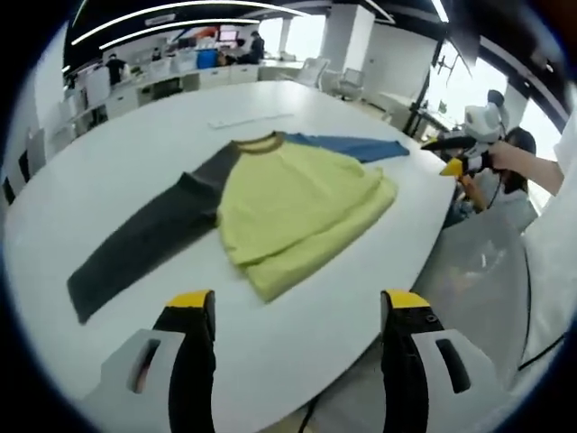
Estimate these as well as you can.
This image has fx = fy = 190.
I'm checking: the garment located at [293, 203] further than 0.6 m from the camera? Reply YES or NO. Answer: NO.
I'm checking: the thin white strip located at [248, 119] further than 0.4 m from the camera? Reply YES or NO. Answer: YES.
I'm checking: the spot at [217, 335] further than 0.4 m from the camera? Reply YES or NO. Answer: NO.
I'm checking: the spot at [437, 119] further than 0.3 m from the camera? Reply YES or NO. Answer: YES.
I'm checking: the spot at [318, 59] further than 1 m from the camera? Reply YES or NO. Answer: YES.
